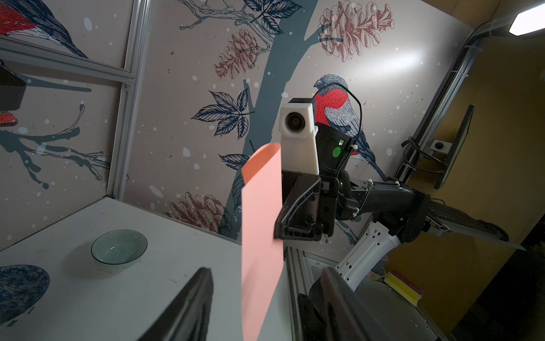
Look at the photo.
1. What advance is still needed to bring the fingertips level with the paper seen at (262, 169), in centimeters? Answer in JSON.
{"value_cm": 3.8}
